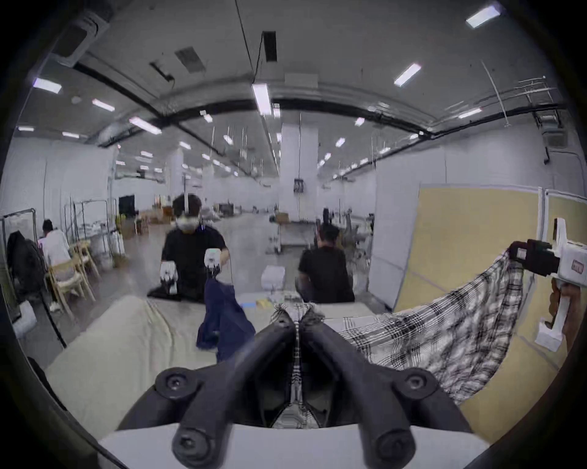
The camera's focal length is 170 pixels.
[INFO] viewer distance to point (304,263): 1.60 m
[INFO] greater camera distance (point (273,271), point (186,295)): Point (273,271)
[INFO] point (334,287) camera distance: 1.49 m
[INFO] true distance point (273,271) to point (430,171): 2.45 m
